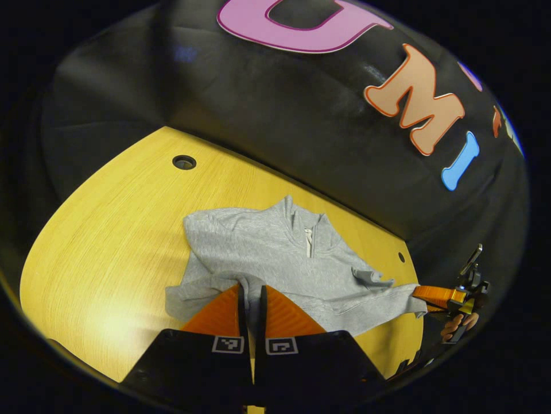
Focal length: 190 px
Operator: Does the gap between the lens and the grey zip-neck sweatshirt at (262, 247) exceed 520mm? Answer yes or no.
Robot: no
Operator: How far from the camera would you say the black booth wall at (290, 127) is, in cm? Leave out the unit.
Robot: 35.8
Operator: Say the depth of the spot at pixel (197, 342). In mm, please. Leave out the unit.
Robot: 57
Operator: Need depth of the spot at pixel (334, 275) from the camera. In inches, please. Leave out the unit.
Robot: 12.7
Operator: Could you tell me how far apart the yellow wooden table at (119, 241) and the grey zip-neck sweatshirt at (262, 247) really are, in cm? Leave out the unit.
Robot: 22.0
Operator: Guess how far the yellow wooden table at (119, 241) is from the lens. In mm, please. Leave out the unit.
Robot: 180
